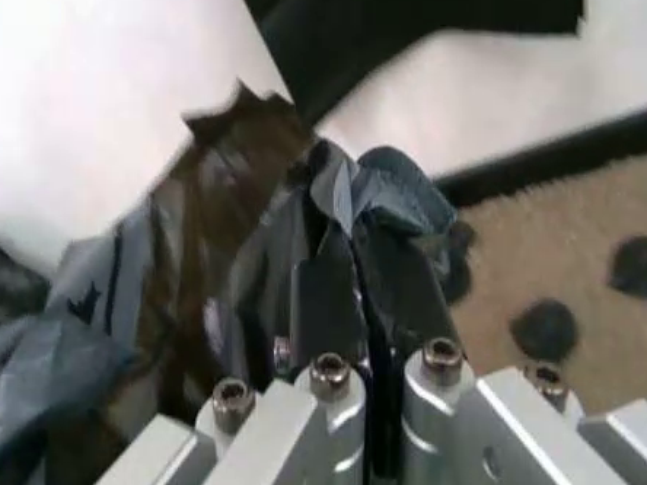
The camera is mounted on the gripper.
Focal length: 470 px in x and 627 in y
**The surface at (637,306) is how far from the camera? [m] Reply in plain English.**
0.506 m or so.

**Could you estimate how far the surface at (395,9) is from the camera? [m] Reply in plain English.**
Depth: 0.467 m.

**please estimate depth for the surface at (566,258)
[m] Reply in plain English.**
I'd estimate 0.561 m.

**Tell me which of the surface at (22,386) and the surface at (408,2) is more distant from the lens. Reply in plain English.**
It's the surface at (408,2).

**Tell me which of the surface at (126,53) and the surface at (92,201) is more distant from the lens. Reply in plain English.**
The surface at (92,201) sits farther back.

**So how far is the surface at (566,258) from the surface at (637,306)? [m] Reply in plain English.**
roughly 0.080 m

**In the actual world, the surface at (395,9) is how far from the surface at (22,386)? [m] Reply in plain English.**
Somewhere around 0.394 m.

